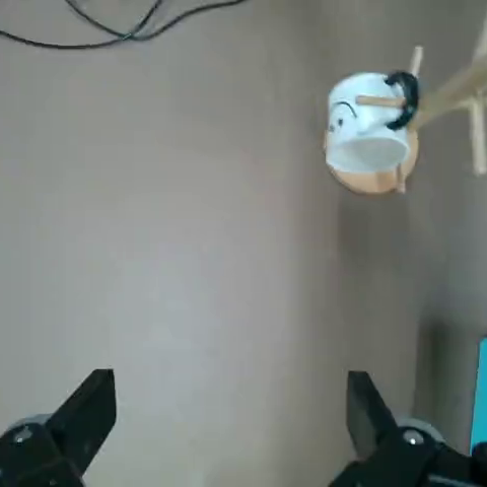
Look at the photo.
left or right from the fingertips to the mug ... right
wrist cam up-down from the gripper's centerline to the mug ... up by 13.9 centimeters
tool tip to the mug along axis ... 30.3 centimeters
